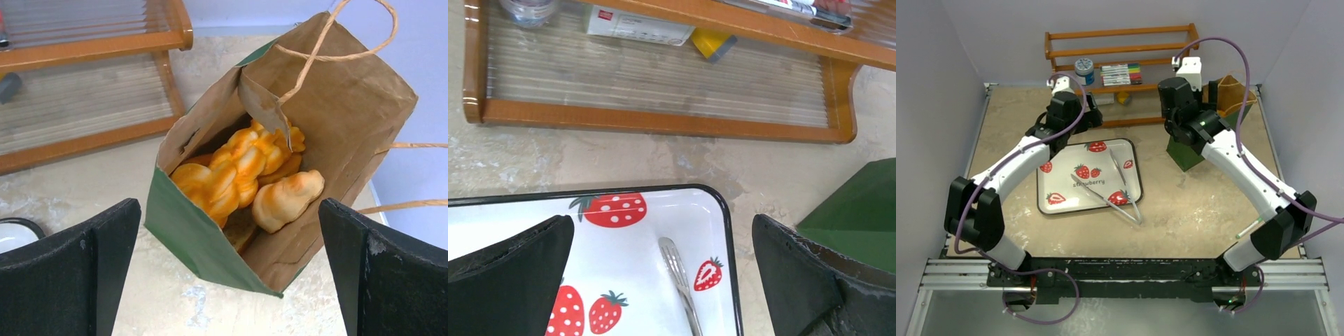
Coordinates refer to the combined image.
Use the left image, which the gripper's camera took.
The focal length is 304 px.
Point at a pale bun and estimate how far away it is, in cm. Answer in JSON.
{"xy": [288, 198], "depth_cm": 28.4}
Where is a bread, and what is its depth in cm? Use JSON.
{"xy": [241, 171], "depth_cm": 30.5}
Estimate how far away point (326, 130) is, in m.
0.364
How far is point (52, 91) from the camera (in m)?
0.443
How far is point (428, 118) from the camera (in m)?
0.463
